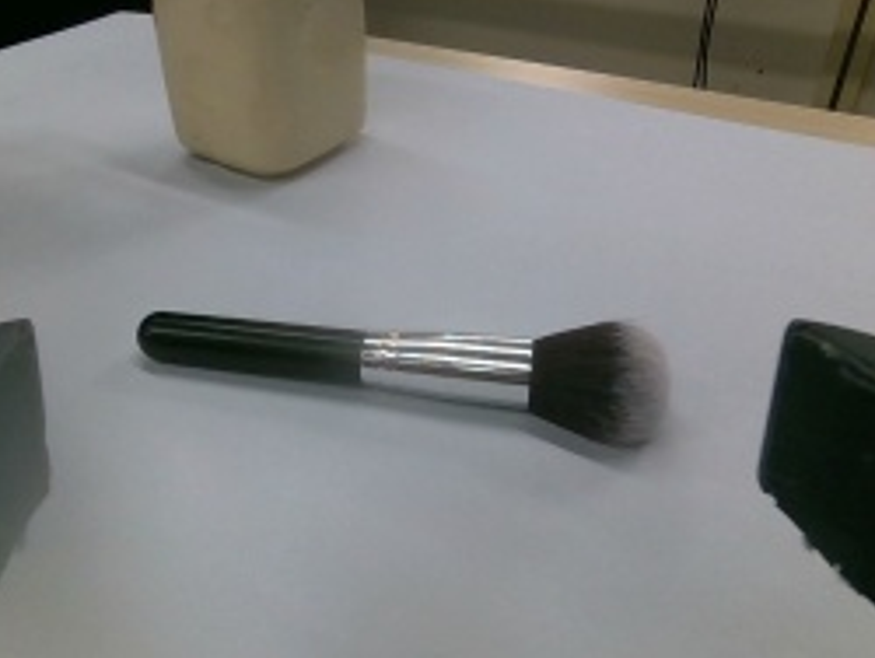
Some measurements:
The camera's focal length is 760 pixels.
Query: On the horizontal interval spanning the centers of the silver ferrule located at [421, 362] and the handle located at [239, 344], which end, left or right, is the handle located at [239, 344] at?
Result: Left
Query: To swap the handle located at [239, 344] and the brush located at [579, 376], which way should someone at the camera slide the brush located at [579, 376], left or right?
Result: Left
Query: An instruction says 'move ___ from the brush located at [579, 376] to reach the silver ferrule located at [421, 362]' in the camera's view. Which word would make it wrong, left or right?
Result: Right
